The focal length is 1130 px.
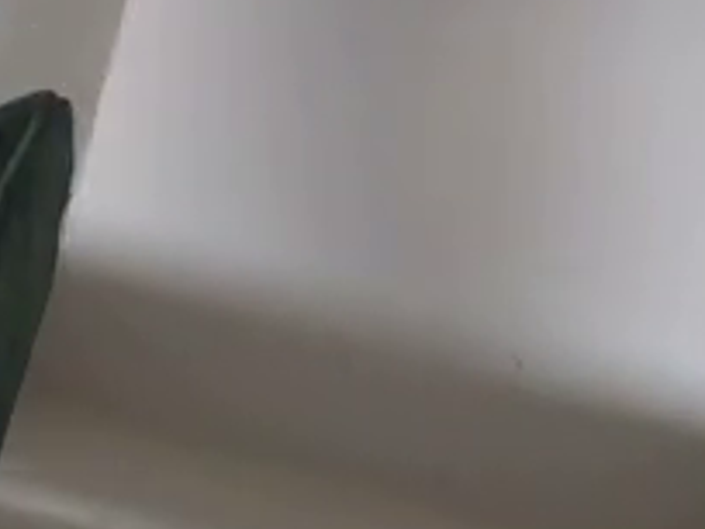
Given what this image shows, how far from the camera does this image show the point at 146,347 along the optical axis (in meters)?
0.512

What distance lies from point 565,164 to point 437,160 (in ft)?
0.182

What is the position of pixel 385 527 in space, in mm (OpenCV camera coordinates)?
(13, 102, 460)

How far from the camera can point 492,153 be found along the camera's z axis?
1.601 feet

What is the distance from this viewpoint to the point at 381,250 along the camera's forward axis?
1.632 ft

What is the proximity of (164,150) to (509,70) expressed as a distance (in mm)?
156

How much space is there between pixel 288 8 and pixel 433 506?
227 mm

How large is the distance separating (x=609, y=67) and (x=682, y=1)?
4.2cm

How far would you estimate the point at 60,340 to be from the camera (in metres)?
0.512

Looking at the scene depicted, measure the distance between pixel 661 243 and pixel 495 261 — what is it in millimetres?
72

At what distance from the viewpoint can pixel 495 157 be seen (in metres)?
0.488

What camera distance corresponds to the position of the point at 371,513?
1.571 ft

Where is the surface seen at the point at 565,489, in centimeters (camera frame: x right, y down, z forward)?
(9.2, 9.6, 49.6)

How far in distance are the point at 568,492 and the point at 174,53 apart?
258 millimetres

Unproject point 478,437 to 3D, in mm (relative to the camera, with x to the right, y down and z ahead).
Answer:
(55, 74, 499)

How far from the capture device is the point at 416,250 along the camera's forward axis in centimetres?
49.6

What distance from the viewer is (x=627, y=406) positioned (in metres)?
0.490

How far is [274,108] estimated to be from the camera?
498 mm
